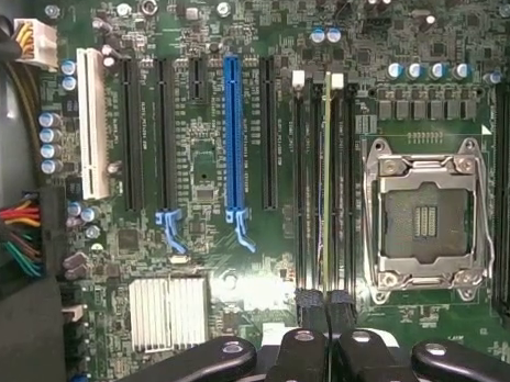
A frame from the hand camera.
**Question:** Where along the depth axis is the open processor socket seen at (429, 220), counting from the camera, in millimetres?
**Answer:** Approximately 270 mm.

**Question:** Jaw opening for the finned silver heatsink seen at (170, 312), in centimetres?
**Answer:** Approximately 5 cm.

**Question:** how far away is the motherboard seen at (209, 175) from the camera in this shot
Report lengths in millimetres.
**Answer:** Approximately 266 mm.

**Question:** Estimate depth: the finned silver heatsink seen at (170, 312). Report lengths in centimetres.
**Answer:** Approximately 26 cm.

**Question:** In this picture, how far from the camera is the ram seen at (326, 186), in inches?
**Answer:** Approximately 10 in.

